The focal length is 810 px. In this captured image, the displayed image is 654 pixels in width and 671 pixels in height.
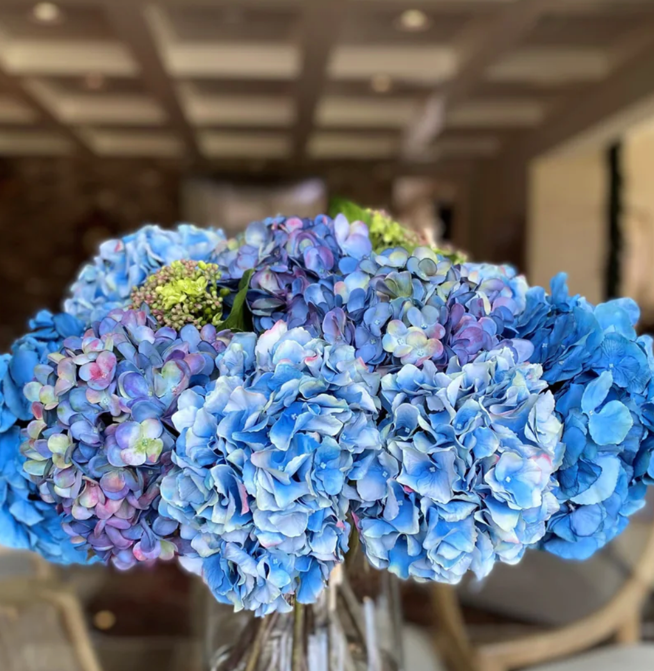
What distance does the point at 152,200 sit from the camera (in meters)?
8.97

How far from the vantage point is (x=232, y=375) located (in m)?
0.52

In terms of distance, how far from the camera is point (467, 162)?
907 centimetres

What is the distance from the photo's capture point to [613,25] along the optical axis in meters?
4.74

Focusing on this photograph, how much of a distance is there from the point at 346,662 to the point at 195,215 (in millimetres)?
8324

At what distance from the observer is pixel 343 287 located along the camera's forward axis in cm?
57

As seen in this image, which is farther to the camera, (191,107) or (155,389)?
(191,107)

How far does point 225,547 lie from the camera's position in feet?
1.68

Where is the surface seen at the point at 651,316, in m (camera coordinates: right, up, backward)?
(2.77, 0.16, -6.88)

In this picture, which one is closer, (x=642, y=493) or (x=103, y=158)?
(x=642, y=493)

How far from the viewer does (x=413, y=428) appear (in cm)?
51

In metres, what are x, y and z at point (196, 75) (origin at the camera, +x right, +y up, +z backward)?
(-0.89, 1.77, -5.53)

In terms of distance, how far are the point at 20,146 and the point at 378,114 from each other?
4076mm

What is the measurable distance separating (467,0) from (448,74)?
161 cm

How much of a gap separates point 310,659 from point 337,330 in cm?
30

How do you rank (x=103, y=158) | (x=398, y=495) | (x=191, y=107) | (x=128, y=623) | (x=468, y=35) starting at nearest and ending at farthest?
(x=398, y=495) < (x=128, y=623) < (x=468, y=35) < (x=191, y=107) < (x=103, y=158)

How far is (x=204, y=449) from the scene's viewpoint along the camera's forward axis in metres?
0.50

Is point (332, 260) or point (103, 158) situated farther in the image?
point (103, 158)

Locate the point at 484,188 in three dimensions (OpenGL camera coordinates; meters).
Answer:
(1.70, 1.59, -8.74)

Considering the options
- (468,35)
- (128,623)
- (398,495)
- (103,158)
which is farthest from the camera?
(103,158)

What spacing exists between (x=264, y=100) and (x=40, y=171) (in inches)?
131

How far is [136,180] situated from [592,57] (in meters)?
5.23

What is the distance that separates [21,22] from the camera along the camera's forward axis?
497cm
